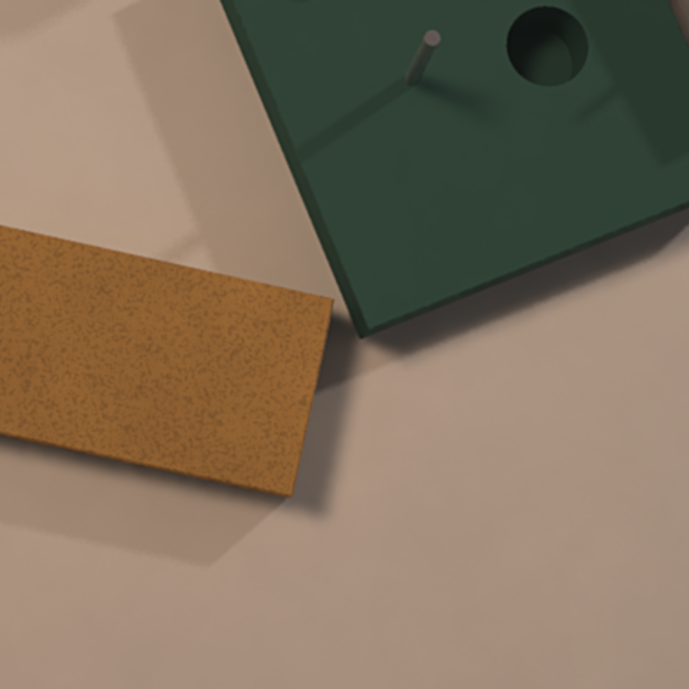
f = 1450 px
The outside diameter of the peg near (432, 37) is 0.006 m.
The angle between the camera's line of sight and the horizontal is 81°.
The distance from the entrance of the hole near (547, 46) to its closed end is 0.024 m.
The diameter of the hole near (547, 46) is 0.032 m.
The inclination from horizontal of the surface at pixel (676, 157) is 0°.
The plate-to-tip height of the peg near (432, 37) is 0.048 m.
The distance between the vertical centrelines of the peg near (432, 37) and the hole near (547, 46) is 0.054 m.
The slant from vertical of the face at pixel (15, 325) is 90°.
